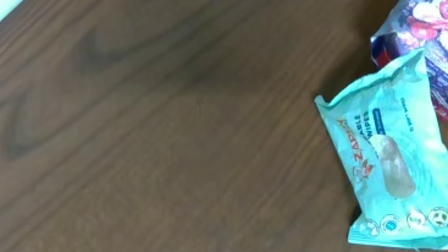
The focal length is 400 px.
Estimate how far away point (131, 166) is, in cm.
30.7
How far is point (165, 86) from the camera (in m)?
0.313
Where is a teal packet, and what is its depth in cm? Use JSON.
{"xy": [380, 115], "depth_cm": 25.0}
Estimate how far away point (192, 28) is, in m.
0.317
